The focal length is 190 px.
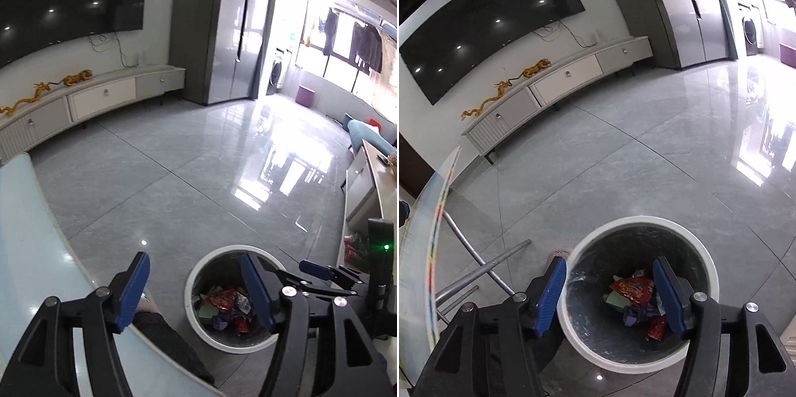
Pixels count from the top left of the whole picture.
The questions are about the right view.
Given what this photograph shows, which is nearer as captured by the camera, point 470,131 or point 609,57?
point 470,131

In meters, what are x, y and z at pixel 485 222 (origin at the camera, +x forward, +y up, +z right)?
(0.966, -0.129, -0.663)

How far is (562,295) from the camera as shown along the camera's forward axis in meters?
0.28

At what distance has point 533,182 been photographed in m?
0.98

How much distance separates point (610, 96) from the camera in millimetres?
1321

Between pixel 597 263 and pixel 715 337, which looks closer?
pixel 715 337

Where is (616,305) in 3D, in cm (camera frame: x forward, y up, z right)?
(36.8, -23.7, 4.1)

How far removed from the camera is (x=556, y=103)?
1.54m

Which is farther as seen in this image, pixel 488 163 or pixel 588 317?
pixel 488 163

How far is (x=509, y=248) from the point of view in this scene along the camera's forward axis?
76.2 centimetres

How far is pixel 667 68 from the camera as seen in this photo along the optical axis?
55.92 inches

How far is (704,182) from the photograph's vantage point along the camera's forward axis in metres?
0.59

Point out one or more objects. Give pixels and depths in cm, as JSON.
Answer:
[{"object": "wrappers", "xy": [634, 290], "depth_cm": 35.2}]

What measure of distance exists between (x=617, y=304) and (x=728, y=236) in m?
0.38

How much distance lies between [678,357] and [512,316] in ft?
0.74

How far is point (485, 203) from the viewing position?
3.596ft

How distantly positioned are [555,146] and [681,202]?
843mm

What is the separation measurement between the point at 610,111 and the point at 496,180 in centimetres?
91.1
